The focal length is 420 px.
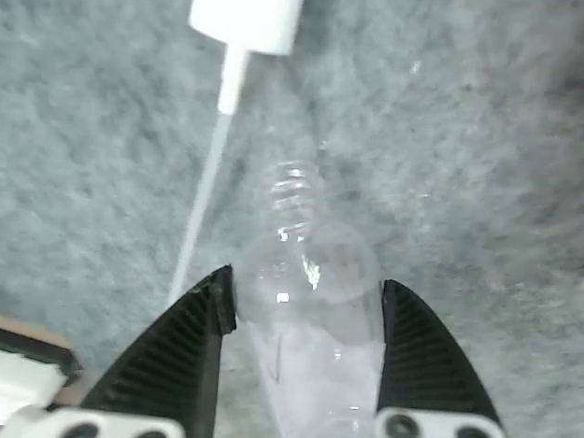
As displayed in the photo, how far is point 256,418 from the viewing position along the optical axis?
18.8cm

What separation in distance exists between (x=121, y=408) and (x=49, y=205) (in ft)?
0.29

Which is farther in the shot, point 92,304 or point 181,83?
point 92,304

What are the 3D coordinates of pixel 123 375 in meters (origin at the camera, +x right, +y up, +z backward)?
(-0.035, -0.033, -0.089)

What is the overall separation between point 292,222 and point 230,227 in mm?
24

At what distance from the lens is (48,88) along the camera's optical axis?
4.88 inches

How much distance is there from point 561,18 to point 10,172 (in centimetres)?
16.5

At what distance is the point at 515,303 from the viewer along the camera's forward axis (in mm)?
144

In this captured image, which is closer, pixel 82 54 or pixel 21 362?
pixel 82 54

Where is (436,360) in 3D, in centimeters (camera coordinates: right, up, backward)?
(3.2, -3.2, -9.4)

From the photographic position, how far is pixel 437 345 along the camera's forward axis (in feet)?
0.33

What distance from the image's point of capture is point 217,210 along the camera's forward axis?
138mm

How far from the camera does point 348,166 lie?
0.13 m

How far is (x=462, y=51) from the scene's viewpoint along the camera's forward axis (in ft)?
0.35

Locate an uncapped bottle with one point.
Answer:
(313, 317)

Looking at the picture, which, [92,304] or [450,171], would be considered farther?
[92,304]

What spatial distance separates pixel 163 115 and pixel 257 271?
5.4 cm

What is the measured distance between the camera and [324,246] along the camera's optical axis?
0.417ft
